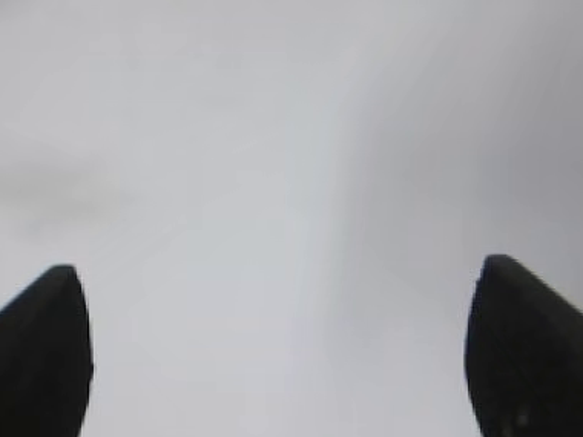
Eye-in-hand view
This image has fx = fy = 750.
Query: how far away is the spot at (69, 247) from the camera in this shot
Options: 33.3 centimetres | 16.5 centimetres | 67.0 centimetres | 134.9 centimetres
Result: 33.3 centimetres
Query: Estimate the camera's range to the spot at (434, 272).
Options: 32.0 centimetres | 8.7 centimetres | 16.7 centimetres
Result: 32.0 centimetres
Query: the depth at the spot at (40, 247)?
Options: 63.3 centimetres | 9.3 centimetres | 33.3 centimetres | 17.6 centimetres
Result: 33.3 centimetres
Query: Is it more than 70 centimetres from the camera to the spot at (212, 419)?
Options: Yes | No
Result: No
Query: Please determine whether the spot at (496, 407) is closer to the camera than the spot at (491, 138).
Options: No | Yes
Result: Yes
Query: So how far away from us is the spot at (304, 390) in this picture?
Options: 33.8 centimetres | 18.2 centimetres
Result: 33.8 centimetres
